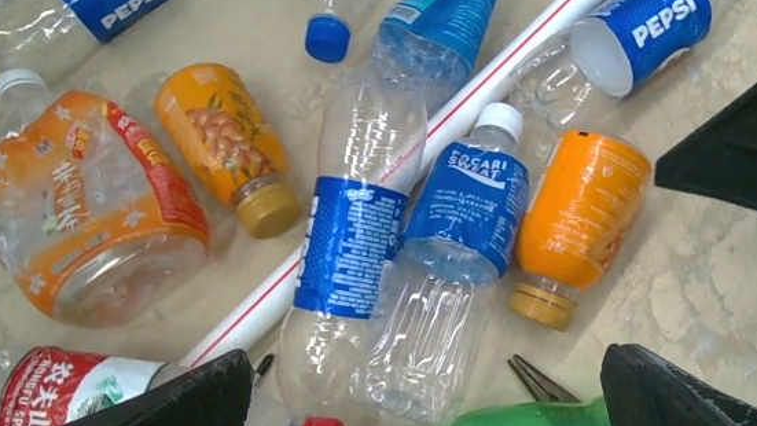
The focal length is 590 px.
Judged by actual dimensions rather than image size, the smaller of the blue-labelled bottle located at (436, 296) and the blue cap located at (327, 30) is the blue cap.
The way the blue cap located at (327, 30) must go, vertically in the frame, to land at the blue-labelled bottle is down.
